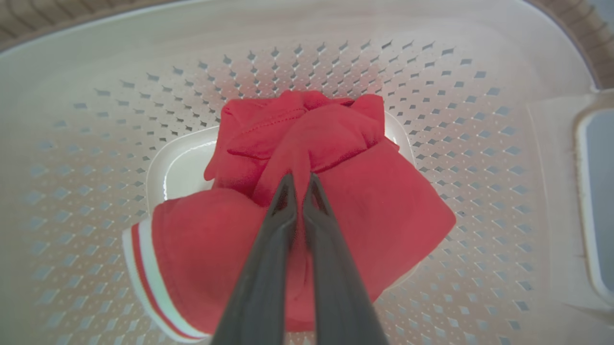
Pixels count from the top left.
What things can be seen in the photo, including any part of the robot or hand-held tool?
Red cloth, pale perforated basket, dark gripper fingers

The spot at (524, 145) or the spot at (209, 129), which one's closer?
the spot at (524, 145)

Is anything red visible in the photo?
Yes

the spot at (296, 52) further from lens than the spot at (159, 189)
Reply YES or NO.
NO

Estimate depth: the cream basket at (479, 119). I need it in centimetres.
about 17.6cm

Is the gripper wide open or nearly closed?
Nearly closed

